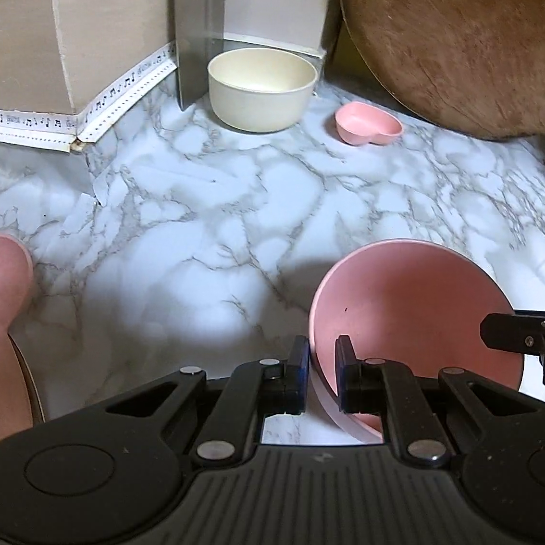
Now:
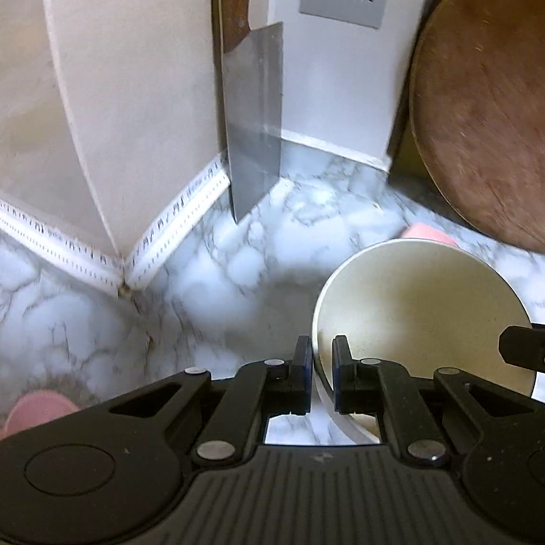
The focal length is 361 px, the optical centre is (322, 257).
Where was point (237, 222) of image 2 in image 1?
[183, 109]
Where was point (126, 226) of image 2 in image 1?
[83, 85]
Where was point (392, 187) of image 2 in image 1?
[329, 81]
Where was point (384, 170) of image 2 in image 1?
[319, 58]
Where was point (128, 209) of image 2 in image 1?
[86, 67]
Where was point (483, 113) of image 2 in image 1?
out of view
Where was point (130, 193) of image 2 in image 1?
[90, 53]
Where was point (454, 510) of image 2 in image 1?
on the gripper
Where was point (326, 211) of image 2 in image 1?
hidden
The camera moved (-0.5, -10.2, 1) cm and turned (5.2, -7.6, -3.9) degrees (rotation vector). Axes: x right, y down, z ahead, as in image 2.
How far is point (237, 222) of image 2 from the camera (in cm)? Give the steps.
Match in image 1: (183, 109)
Lens distortion: too large to triangulate
Depth ≈ 37.1 cm
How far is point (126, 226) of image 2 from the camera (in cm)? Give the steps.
Match in image 1: (83, 85)
Lens distortion: too large to triangulate
Depth ≈ 22.9 cm
